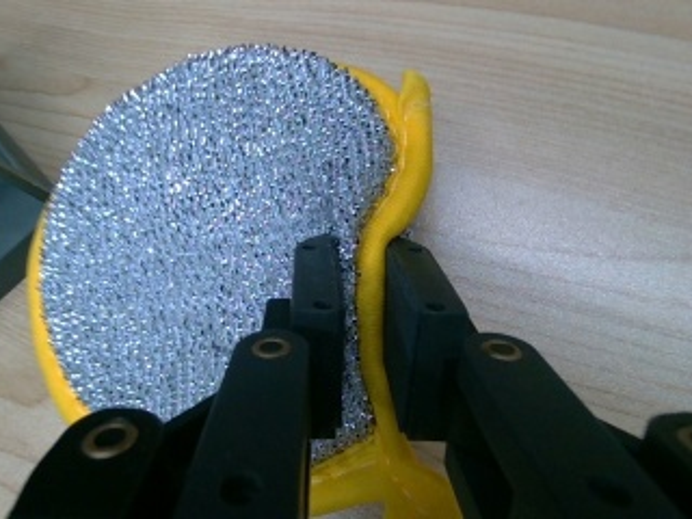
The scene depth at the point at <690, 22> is 13.5 cm.
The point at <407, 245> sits 9.7 cm from the camera.
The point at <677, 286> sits 11.9 cm from the camera.
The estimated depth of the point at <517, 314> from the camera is 12.3 cm.
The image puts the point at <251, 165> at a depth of 9.7 cm.
